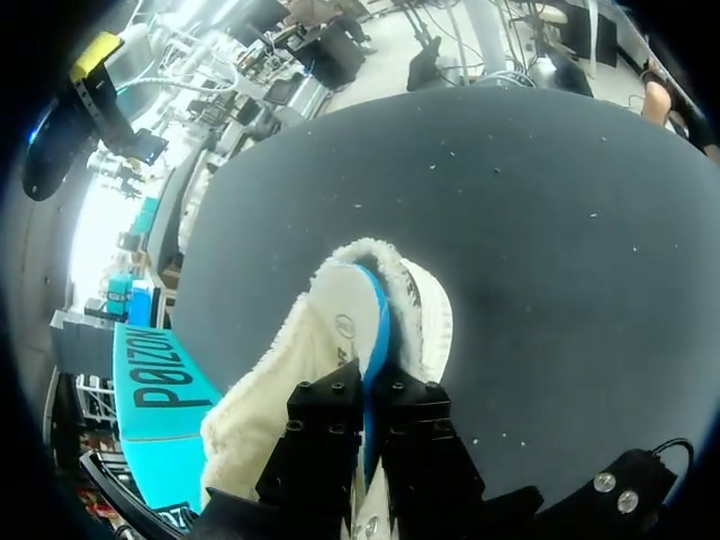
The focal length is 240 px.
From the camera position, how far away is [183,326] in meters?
0.354

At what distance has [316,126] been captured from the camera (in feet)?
0.822

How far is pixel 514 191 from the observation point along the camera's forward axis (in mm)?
124

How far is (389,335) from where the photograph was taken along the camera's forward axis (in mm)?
95

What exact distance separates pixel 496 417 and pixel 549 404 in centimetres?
3.3

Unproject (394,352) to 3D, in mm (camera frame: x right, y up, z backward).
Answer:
(11, -31, -94)

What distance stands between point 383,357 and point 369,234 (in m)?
0.103

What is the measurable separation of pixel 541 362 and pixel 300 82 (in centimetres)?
210.8

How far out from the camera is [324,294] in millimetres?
115

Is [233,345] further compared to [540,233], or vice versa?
[233,345]

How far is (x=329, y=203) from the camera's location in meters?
0.204

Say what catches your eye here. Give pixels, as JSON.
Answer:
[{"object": "shoe", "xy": [260, 417]}]

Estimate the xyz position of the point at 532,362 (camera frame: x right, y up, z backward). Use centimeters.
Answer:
(9.2, -4.7, -10.3)

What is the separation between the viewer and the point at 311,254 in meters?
0.201

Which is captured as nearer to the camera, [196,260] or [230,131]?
[196,260]

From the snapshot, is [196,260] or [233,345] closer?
[233,345]

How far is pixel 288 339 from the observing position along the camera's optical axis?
4.38 inches

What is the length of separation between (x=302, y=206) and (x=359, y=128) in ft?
0.328
